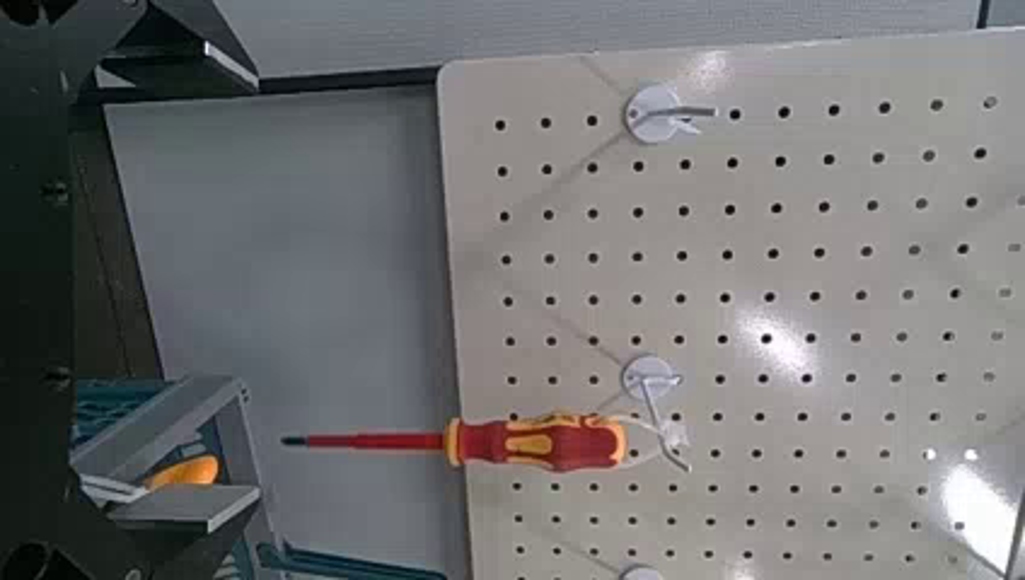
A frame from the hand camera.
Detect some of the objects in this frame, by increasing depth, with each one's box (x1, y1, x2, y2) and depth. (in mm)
orange handled tool: [283, 413, 626, 471], 286 mm
white pegboard hook: [626, 85, 718, 145], 314 mm
white pegboard: [440, 31, 1025, 580], 330 mm
white pegboard hook: [621, 355, 691, 471], 361 mm

